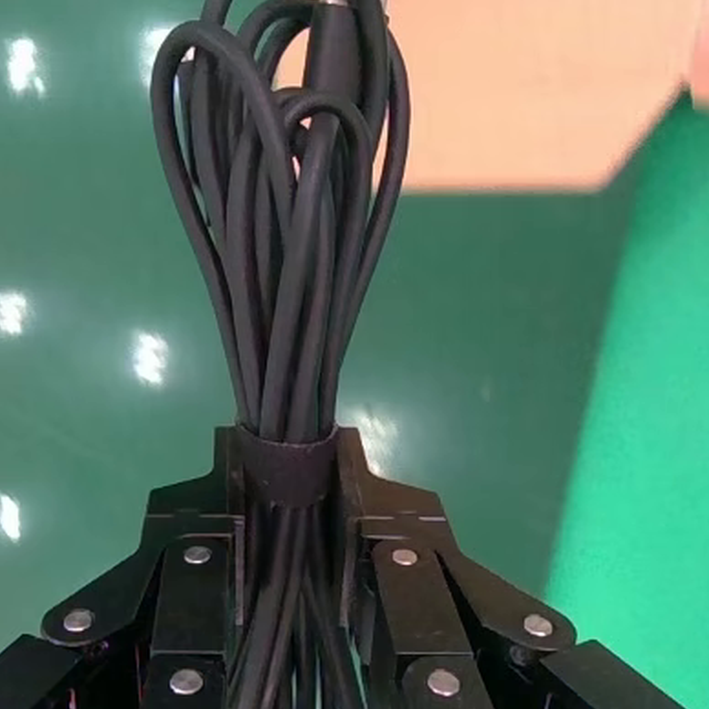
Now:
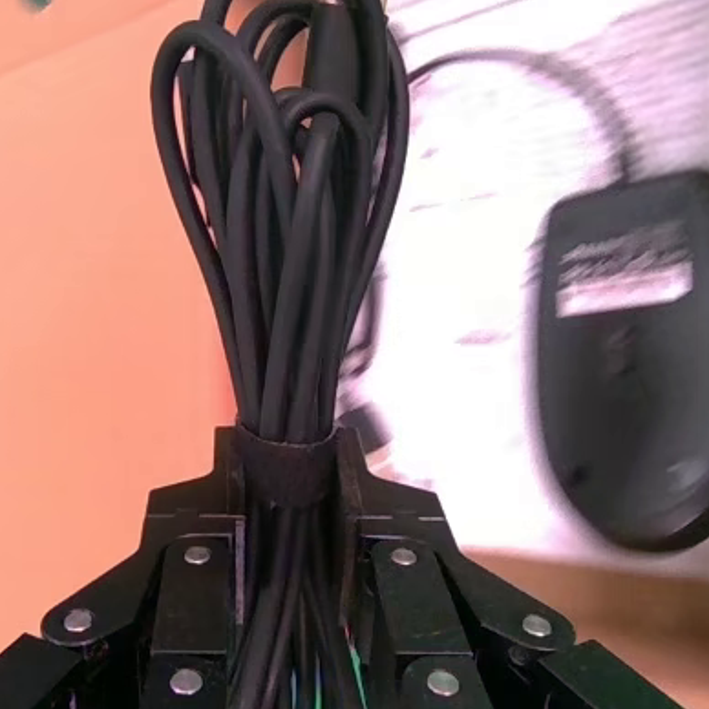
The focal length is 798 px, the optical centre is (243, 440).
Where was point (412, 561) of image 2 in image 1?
on the gripper
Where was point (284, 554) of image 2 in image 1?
moved
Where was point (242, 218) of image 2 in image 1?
moved
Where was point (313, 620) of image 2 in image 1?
moved
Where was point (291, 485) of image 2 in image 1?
moved
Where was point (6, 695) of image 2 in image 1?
on the gripper
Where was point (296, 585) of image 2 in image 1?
moved
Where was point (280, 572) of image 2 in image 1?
moved
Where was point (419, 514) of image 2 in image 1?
on the gripper
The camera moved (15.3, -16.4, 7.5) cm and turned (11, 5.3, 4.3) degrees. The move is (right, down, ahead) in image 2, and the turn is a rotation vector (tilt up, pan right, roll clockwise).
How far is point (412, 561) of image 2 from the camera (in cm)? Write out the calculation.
In image 1: it moves with the camera, so can't triangulate
Estimated depth: about 12.2 cm
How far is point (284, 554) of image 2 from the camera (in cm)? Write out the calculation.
In image 1: it moved, so can't triangulate
Estimated depth: about 15.1 cm
